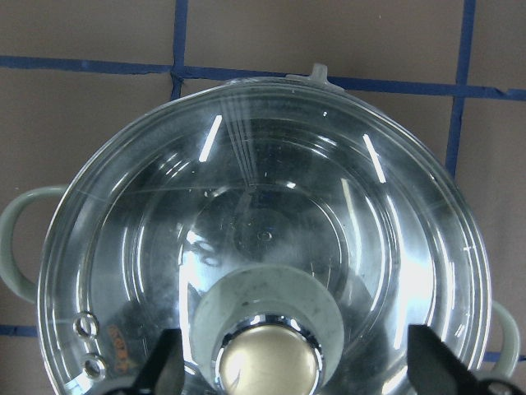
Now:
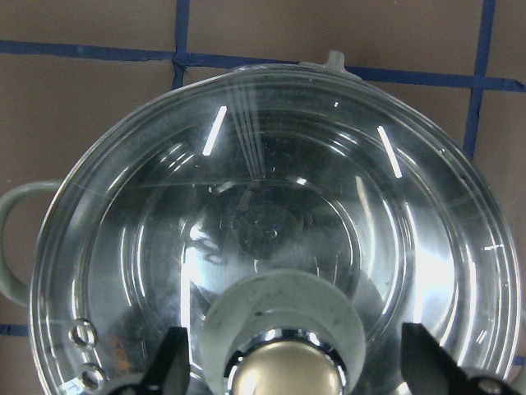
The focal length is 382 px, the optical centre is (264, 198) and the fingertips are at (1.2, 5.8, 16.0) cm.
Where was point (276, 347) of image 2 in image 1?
[260, 330]
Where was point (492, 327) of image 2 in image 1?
[467, 320]
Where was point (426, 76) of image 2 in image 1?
[411, 86]
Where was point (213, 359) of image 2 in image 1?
[204, 346]
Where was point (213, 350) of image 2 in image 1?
[204, 337]
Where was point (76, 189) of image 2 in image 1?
[80, 195]
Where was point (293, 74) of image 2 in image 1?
[278, 86]
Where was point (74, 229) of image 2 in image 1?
[78, 230]
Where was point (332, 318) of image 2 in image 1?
[312, 308]
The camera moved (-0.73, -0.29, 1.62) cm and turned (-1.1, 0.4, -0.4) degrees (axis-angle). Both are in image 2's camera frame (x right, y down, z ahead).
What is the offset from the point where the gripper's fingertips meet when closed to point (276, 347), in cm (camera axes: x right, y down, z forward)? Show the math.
Match in image 1: (260, 330)
Lens distortion: small
Without the rotation = (260, 330) rotated by (1.1, -0.4, 0.4) degrees = (256, 322)
Shift in y = 322 − 347 = -25 px
Pixels from centre = 322 − 198 = 124 px
Depth = (focal length × move down − pixels from centre × move ahead) ÷ shift = (382 × (-0.29) − 124 × 1.62) ÷ (-25) = (-110.78 − 200.88) ÷ (-25) = -311.66 ÷ (-25) = 12.5 cm
Right of the camera = (x − centre x) × depth ÷ focal length = (276 − 264) × 12.5 ÷ 382 = 0.4 cm
Down from the camera = (y − centre y) × depth ÷ focal length = (347 − 198) × 12.5 ÷ 382 = 4.9 cm
Offset = (right, down, depth) − fingertips = (0.4, 4.9, 12.5) − (1.2, 5.8, 16.0) = (-0.8, -0.9, -3.5) cm
Between the fingers? maybe
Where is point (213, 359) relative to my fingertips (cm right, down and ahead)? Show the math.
Match in image 1: (204, 346)
Lens distortion: small
Without the rotation = (204, 346) rotated by (1.1, -0.4, 0.4) degrees = (201, 337)
Shift in y = 337 − 359 = -22 px
Pixels from centre = 337 − 198 = 139 px
Depth = (focal length × move down − pixels from centre × move ahead) ÷ shift = (382 × (-0.29) − 139 × 1.62) ÷ (-22) = (-110.78 − 225.18) ÷ (-22) = -335.96 ÷ (-22) = 15.3 cm
Right of the camera = (x − centre x) × depth ÷ focal length = (213 − 264) × 15.3 ÷ 382 = -2.0 cm
Down from the camera = (y − centre y) × depth ÷ focal length = (359 − 198) × 15.3 ÷ 382 = 6.4 cm
Offset = (right, down, depth) − fingertips = (-2.0, 6.4, 15.3) − (1.2, 5.8, 16.0) = (-3.2, 0.6, -0.7) cm
Between the fingers? maybe
